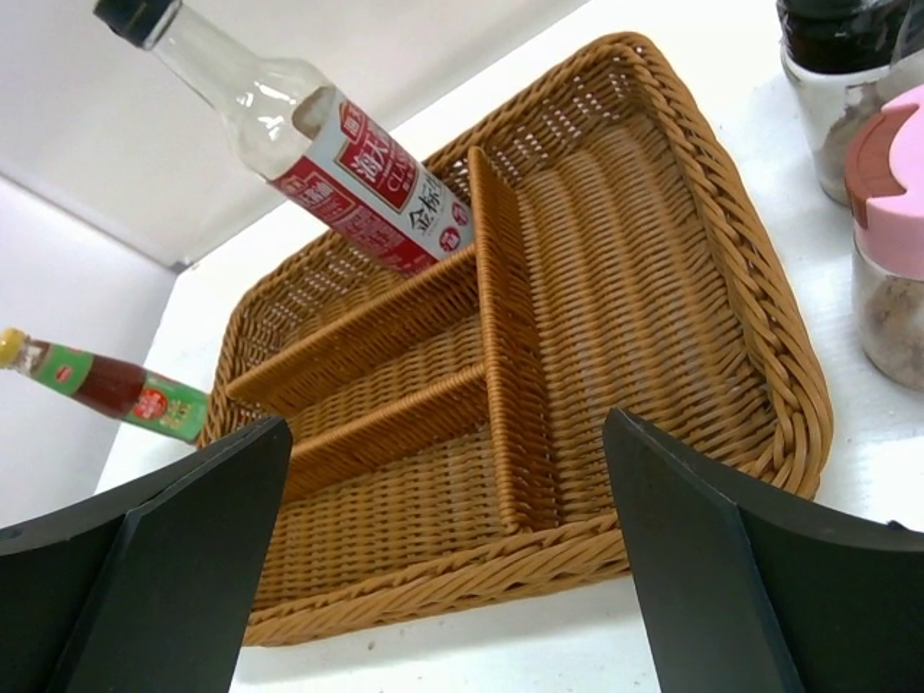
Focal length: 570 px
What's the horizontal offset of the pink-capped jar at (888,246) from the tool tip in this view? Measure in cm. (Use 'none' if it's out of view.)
12.8 centimetres right
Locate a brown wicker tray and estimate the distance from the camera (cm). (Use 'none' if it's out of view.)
(578,556), 20.7 centimetres
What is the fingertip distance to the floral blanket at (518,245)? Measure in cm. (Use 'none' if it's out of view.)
none
